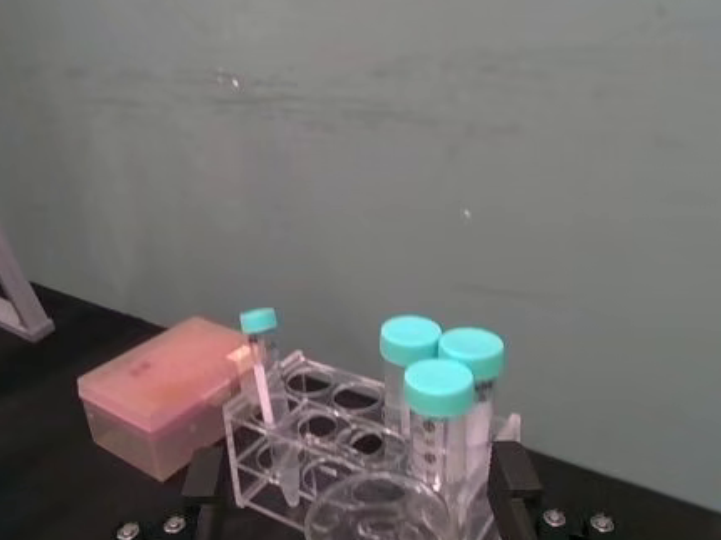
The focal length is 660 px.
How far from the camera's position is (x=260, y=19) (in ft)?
2.562

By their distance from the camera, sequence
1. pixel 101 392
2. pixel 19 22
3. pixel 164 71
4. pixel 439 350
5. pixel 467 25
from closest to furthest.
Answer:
pixel 439 350 < pixel 101 392 < pixel 467 25 < pixel 164 71 < pixel 19 22

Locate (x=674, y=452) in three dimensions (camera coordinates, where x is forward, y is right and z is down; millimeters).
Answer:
(714, 322, 187)

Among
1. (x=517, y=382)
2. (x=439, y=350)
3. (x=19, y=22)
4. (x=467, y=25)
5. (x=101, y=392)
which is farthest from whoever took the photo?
(x=19, y=22)

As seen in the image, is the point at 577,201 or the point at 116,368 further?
the point at 577,201

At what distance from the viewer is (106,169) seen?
1.056 meters

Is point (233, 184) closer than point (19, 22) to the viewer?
Yes

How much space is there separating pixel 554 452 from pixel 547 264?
0.232 m

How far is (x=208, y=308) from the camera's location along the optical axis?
104.6 centimetres

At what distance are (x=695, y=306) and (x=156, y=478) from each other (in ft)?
1.663

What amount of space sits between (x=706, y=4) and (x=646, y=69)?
0.067 metres

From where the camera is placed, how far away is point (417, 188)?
0.756m

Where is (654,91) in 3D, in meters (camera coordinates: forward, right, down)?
(0.591, 0.259, -0.159)

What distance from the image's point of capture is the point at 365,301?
33.87 inches

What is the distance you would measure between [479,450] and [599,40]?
417 millimetres

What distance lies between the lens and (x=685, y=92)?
1.906ft

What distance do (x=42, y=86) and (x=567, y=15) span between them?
0.875 m

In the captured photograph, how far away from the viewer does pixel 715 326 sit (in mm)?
645

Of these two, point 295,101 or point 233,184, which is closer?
point 295,101

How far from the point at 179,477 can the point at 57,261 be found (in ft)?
3.121

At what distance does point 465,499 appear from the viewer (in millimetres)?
335

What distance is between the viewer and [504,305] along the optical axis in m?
0.753

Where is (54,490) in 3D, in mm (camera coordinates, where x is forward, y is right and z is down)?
(438, -207, 149)
